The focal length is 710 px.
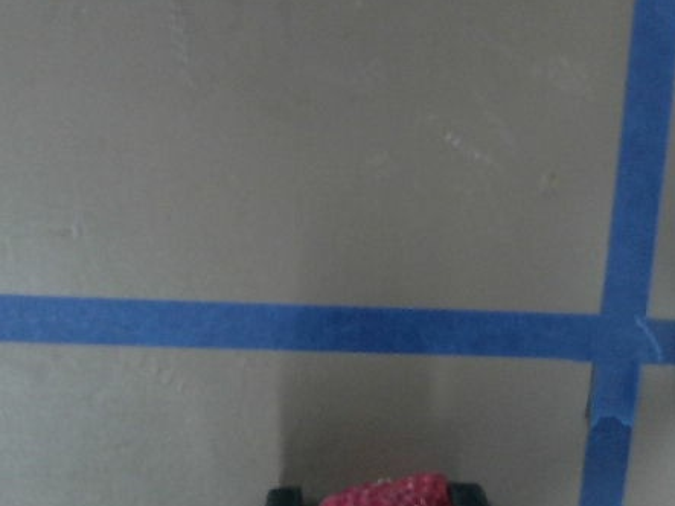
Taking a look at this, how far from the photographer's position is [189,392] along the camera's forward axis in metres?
0.15

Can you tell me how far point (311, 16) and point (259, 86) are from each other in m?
0.02

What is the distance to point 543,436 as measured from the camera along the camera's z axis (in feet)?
0.50

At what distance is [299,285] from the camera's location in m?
0.14

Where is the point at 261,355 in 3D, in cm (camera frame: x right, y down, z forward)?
(-1.6, 2.1, 14.7)

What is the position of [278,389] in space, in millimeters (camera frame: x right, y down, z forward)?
(-13, 29, 148)

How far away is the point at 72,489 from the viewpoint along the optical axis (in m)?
0.15

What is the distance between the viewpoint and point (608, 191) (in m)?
0.15

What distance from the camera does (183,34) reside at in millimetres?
136

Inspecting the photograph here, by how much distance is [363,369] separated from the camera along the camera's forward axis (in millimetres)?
148

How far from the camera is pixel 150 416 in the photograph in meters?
0.15

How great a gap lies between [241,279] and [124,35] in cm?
5.2

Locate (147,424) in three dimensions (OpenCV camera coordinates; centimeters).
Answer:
(-4.0, 3.6, 14.8)

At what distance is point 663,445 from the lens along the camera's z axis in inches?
6.10

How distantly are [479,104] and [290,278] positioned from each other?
5.1 centimetres

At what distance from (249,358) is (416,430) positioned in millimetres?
39

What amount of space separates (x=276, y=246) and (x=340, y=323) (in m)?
0.02

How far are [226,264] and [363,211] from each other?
0.098 ft
